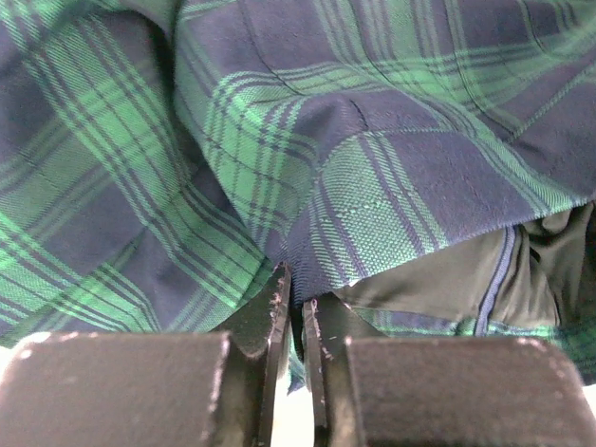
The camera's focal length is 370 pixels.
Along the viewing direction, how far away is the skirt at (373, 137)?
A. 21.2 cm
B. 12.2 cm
B
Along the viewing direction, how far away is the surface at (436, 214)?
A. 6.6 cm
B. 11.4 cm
B
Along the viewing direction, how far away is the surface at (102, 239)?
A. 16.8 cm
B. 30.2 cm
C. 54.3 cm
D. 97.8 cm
A
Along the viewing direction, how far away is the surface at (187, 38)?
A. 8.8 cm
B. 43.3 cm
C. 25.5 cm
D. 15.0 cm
D
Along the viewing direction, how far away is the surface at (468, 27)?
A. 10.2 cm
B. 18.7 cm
B
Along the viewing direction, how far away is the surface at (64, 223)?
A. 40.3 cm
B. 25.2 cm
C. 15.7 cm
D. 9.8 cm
C
